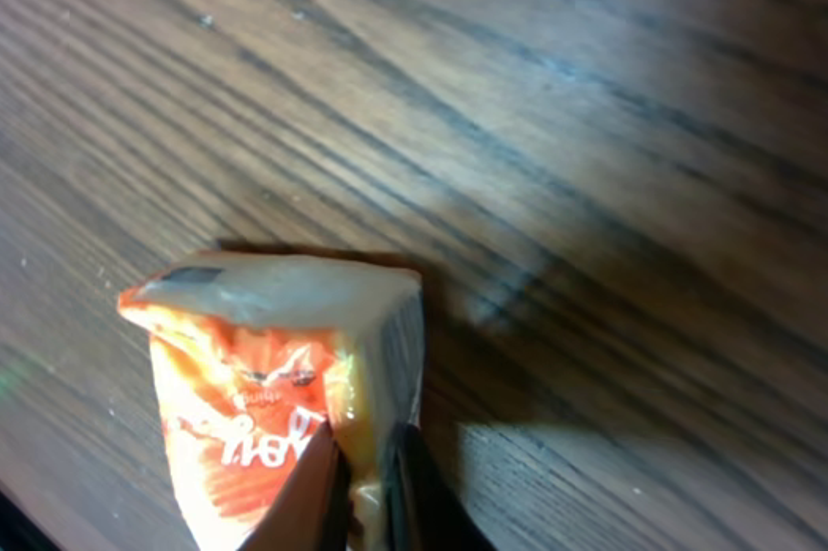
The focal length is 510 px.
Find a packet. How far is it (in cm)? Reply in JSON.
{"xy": [286, 330], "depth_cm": 7.9}
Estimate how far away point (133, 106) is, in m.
0.107
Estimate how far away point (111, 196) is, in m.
0.124
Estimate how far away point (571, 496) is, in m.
0.093
